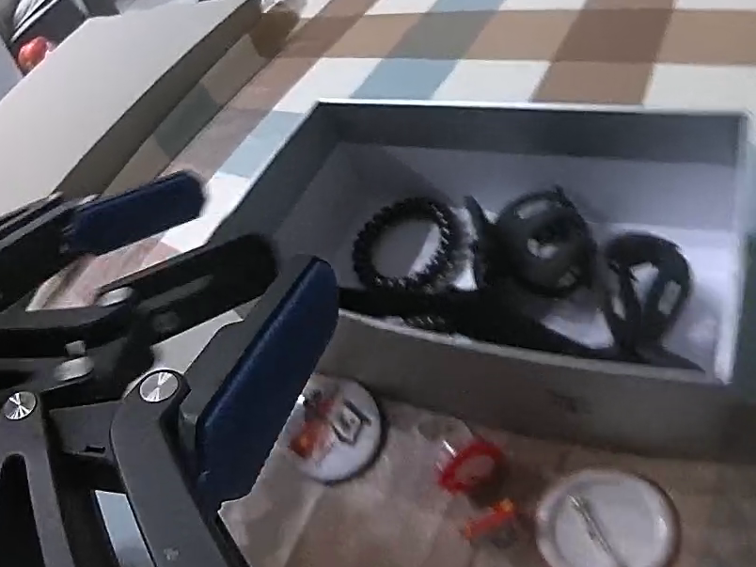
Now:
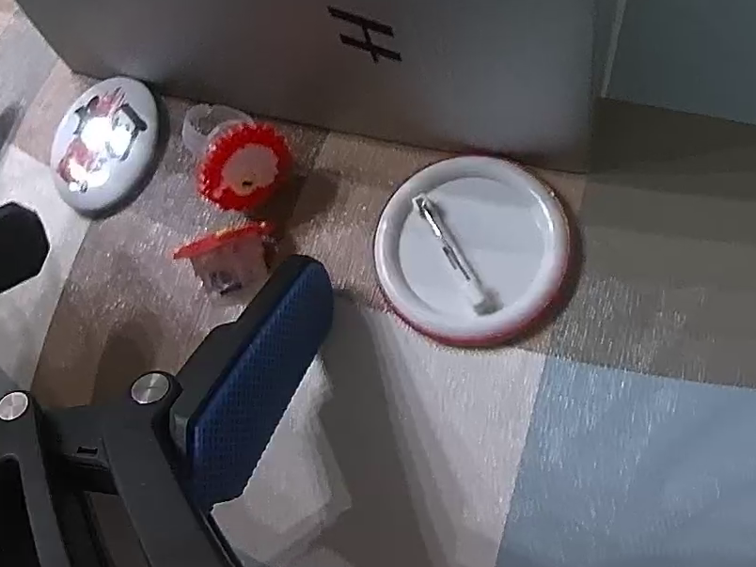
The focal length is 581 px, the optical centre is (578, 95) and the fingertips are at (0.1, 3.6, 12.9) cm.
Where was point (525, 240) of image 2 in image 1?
[645, 527]
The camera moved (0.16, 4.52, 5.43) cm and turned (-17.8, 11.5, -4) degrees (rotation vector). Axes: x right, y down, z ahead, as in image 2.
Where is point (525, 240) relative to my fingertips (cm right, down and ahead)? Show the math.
Same point in image 1: (645, 527)
Lens distortion: too large to triangulate
Depth ~ 11.5 cm
Right of the camera = (x - centre x) * depth / focal length = (525 - 578) * 11.5 / 581 = -1.0 cm
Down from the camera = (y - centre y) * depth / focal length = (240 - 95) * 11.5 / 581 = 2.9 cm
From the fingertips = (right, down, depth) - fingertips = (-1.0, 2.9, 11.5) - (0.1, 3.6, 12.9) = (-1.1, -0.7, -1.4) cm
Between the fingers? maybe
